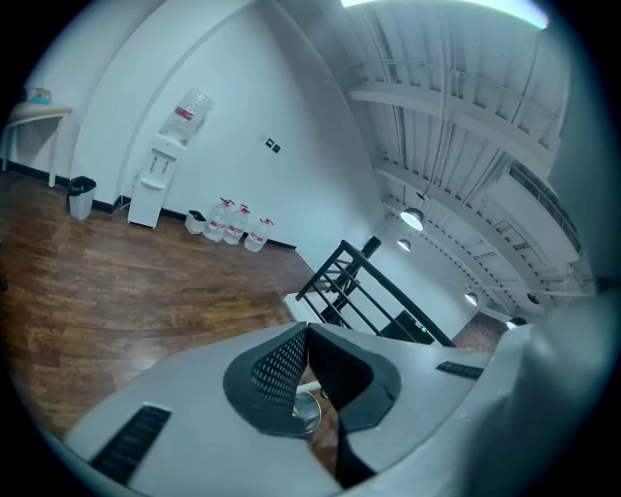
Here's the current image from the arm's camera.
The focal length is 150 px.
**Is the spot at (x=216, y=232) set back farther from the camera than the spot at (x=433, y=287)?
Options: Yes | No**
No

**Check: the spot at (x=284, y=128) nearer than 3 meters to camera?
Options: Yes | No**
Yes

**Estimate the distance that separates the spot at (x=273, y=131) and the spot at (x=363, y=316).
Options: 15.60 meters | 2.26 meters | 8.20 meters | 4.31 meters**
2.26 meters

